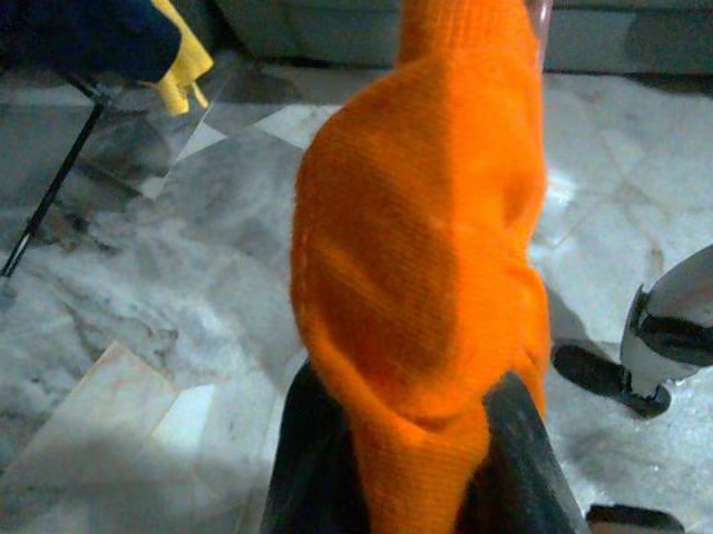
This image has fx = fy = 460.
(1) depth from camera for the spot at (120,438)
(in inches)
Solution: 33.1 inches
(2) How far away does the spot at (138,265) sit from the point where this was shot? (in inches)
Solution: 38.6 inches
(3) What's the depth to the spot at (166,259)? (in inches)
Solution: 38.5 inches
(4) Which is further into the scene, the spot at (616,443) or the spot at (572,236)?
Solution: The spot at (572,236)
